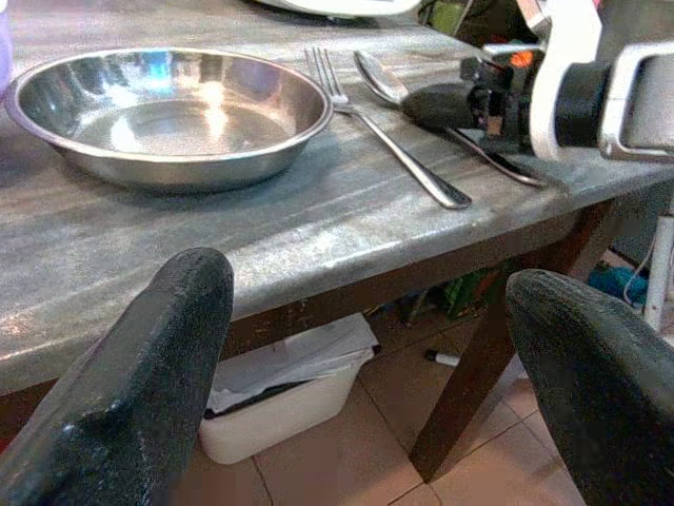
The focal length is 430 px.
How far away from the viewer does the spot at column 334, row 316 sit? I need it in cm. 22.5
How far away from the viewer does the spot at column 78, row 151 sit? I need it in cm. 17.6
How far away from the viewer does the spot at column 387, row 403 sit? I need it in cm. 95.1
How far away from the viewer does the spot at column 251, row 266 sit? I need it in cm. 18.1
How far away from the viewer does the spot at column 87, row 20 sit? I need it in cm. 39.6
